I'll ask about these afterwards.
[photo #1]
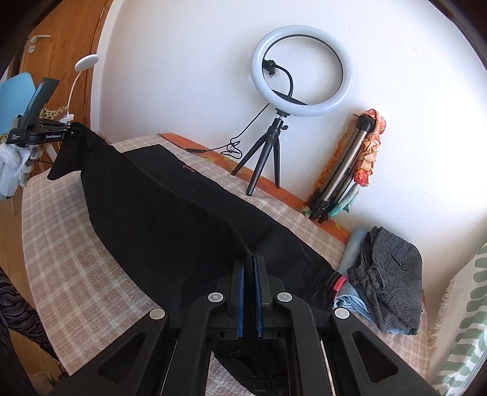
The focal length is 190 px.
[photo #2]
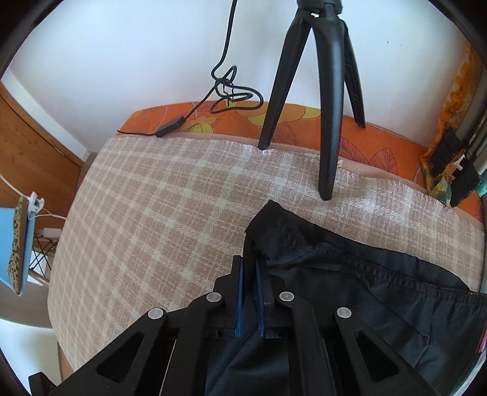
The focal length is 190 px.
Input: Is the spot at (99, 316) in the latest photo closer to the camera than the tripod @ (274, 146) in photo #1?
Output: Yes
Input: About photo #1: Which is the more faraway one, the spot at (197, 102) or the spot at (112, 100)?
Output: The spot at (112, 100)
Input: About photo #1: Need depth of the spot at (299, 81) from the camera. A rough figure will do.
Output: 39 cm
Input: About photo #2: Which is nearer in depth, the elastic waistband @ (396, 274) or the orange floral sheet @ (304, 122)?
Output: The elastic waistband
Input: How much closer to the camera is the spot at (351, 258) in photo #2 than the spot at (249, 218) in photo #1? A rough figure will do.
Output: 26 cm
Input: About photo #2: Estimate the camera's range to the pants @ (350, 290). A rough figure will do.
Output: 13 cm
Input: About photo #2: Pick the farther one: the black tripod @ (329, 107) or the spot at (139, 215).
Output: The spot at (139, 215)
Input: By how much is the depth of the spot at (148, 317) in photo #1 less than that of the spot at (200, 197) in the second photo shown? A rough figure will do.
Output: 14 cm
